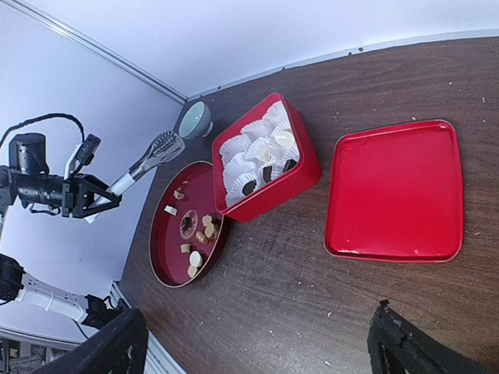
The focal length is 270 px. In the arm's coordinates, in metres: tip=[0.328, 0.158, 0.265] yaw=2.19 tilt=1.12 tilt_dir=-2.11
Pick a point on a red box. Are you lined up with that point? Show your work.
Red box: pixel (304, 175)
Where the gripper would land, going straight down: (396, 315)
Gap right in the image ≈ -0.083 m
Gap up in the image ≈ 0.214 m
Image right, in the arm's axes = (cos(yaw), sin(yaw)) = (cos(2.19), sin(2.19)) = (-0.580, 0.814)
Image up, in the arm's axes = (-sin(yaw), cos(yaw)) = (-0.814, -0.580)
Move = gap right × image right + gap up × image up = -0.083 × (-0.580, 0.814) + 0.214 × (-0.814, -0.580) = (-0.126, -0.192) m
Goal = tip + move = (0.328, 0.158) + (-0.126, -0.192) = (0.202, -0.034) m
Distance to move = √((-0.126)² + (-0.192)²) = 0.230 m
Lined up (within 0.02 m)? 0.230 ≥ 0.02, so no
